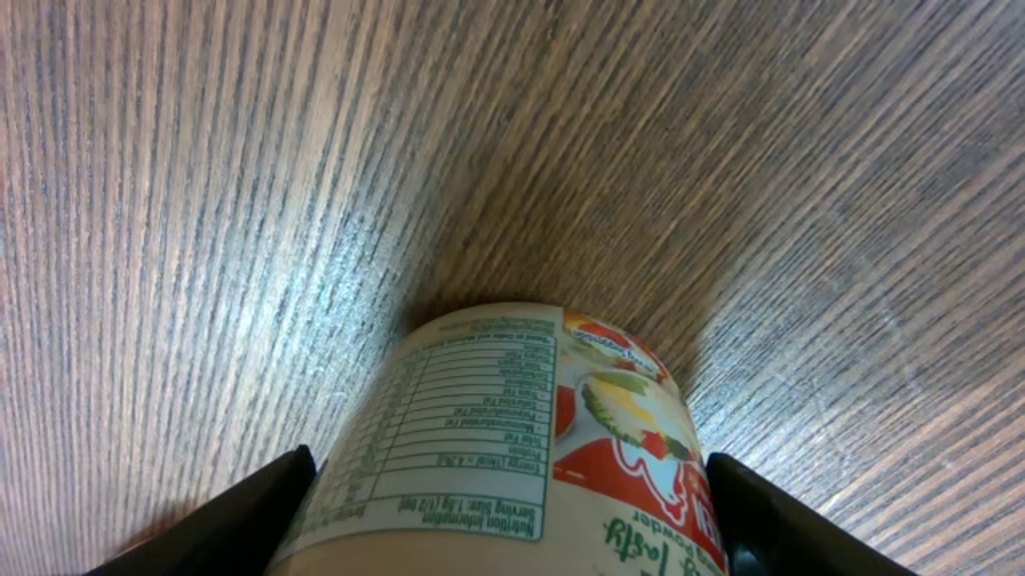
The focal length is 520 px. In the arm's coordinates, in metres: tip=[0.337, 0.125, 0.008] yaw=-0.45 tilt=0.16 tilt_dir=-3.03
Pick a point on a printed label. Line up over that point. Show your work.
Printed label: at (513, 424)
Where the gripper would land: (520, 401)
Offset right in the picture ≈ 0.003 m
Offset up in the picture ≈ 0.026 m (measured parallel to the ground, though from here the point appears below the landing spot)
Picture right, in the arm's axes = (cos(yaw), sin(yaw)) = (cos(-0.45), sin(-0.45)) = (0.900, -0.435)
Picture up, in the arm's axes = (-sin(yaw), cos(yaw)) = (0.435, 0.900)
Move = offset right * picture right + offset up * picture up = 0.003 * (0.900, -0.435) + 0.026 * (0.435, 0.900) = (0.014, 0.022) m
Target = tip + move = (0.337, 0.125) + (0.014, 0.022) = (0.351, 0.147) m
Distance to move = sqrt(0.014^2 + 0.022^2) = 0.026 m
Lined up to begin with (within 0.02 m)? 0.026 >= 0.02, so no
